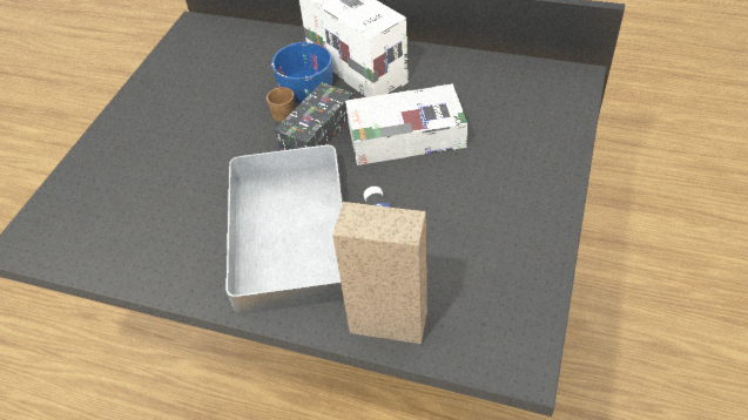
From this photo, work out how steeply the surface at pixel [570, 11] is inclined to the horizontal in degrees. 90
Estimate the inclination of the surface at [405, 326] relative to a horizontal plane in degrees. 90
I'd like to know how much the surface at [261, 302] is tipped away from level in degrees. 90
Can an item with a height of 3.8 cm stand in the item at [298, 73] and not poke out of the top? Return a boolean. True
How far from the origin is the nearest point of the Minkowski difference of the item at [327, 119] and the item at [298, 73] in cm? 0.7
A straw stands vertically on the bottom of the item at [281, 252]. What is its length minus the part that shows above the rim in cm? 4.4
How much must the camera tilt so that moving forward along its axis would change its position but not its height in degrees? 49
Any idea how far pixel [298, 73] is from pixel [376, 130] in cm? 28.5
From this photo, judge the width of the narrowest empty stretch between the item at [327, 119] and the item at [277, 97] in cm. 2.5
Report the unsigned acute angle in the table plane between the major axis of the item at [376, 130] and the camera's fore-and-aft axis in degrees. 85
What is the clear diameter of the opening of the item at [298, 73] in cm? 10.5
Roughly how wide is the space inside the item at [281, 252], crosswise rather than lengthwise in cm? 17.2
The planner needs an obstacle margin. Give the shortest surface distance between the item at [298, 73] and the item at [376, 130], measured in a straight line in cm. 8.7
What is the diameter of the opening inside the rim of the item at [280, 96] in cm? 4.5
